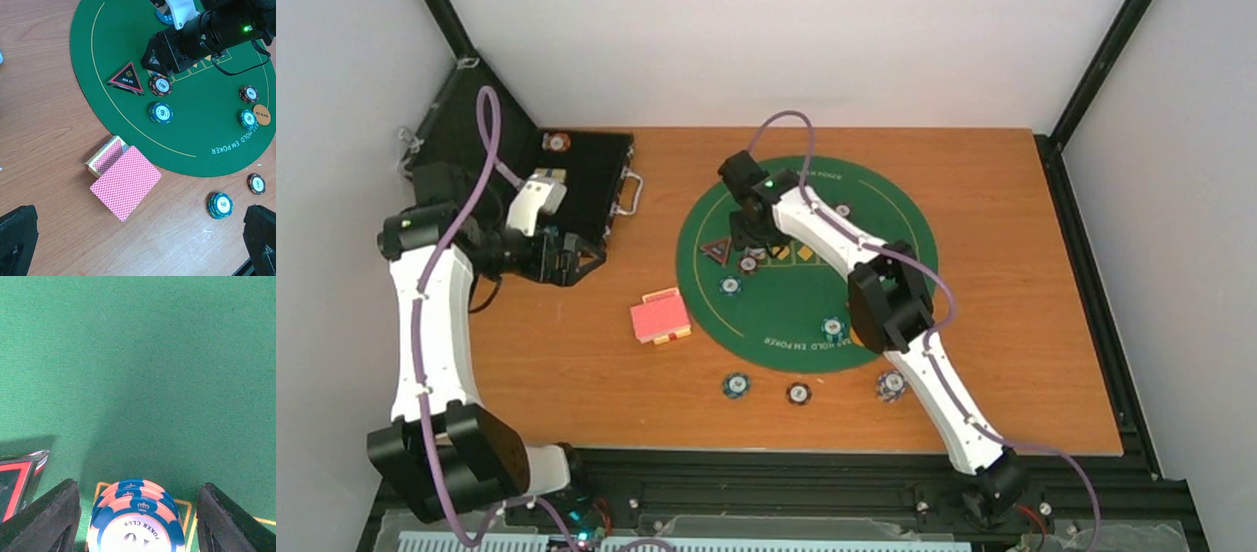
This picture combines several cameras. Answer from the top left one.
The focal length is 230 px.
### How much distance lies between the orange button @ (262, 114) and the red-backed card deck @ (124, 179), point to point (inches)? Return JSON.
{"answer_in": 14.0}

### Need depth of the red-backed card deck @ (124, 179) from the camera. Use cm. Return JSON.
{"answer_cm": 31.4}

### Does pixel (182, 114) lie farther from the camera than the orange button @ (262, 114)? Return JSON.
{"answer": false}

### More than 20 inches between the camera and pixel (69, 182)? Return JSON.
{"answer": false}

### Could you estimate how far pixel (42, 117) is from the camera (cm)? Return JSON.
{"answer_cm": 33.2}

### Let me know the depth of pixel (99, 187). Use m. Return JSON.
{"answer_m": 0.298}

